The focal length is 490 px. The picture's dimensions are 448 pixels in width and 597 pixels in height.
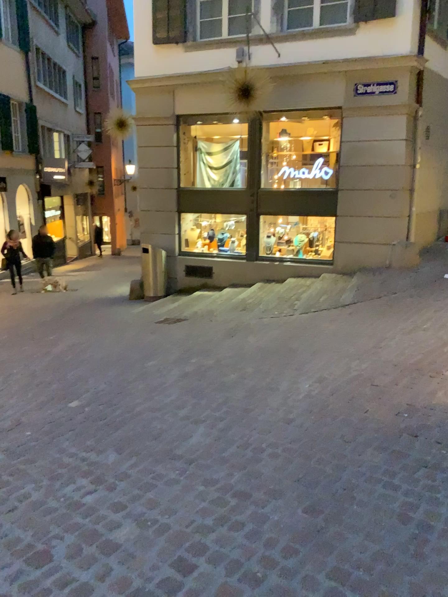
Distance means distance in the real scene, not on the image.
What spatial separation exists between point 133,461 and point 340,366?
2.17m

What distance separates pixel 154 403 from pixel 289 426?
1.07 metres

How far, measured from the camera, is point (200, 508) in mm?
2311

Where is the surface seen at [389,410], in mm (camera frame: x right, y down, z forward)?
(1122, 799, 3332)

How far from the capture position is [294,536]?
2.09 m

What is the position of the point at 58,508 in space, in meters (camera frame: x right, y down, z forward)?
(-0.78, 1.03, 2.35)

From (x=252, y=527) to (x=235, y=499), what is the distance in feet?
0.76

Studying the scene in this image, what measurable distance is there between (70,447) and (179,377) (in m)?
1.38

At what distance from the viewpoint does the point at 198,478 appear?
8.49 ft

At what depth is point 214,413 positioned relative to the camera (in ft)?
11.3

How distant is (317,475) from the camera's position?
8.43 feet

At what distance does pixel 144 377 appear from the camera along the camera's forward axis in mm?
4316

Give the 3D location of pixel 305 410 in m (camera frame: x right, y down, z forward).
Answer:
(0.57, 0.81, 3.39)

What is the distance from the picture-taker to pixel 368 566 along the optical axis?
6.27 feet

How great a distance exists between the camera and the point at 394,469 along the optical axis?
262cm

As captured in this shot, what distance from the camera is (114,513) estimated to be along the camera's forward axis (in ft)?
7.53

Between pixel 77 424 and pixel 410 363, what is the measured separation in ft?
9.08
